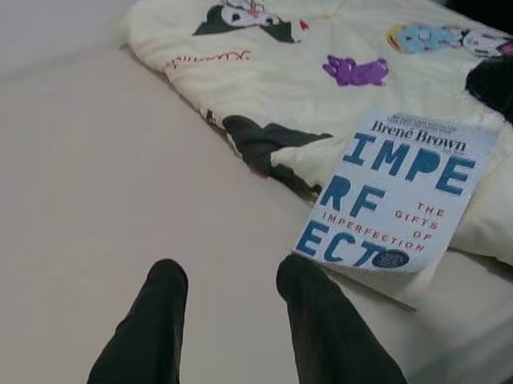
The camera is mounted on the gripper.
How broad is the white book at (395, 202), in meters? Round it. 0.14 m
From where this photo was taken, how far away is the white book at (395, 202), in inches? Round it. 18 in
